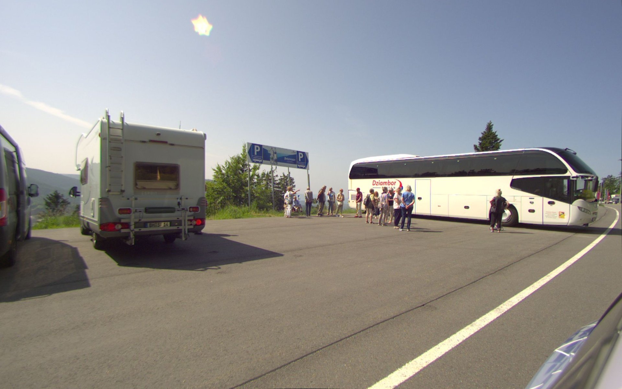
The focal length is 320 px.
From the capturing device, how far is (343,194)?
1836cm

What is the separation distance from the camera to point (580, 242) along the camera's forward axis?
9.58 meters

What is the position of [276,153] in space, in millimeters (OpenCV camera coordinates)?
(-2067, -2397, 21632)

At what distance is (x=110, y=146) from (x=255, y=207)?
1580 cm

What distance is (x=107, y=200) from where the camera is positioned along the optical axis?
6518 millimetres

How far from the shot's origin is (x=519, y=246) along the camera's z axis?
8.82 meters

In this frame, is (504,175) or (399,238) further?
(504,175)

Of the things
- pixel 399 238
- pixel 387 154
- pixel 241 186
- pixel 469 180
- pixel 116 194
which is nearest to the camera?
pixel 116 194

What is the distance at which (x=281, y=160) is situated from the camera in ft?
71.8

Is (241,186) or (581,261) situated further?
(241,186)

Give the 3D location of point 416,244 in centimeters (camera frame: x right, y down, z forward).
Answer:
(308, 146, 902)

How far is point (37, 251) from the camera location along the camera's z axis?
7.57m

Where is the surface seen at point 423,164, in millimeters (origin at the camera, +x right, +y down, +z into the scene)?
(6456, -1413, 17731)

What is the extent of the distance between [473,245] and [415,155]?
10.6m

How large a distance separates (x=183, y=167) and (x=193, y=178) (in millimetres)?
351

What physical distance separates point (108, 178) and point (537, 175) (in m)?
15.3

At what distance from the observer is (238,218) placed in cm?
1646

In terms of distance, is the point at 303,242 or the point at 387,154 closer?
the point at 303,242

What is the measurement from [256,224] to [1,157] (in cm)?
906

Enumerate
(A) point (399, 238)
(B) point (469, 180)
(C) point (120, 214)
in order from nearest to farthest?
(C) point (120, 214), (A) point (399, 238), (B) point (469, 180)

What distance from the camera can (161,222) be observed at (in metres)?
7.22

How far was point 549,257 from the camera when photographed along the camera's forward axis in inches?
292

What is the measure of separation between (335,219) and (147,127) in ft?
35.8
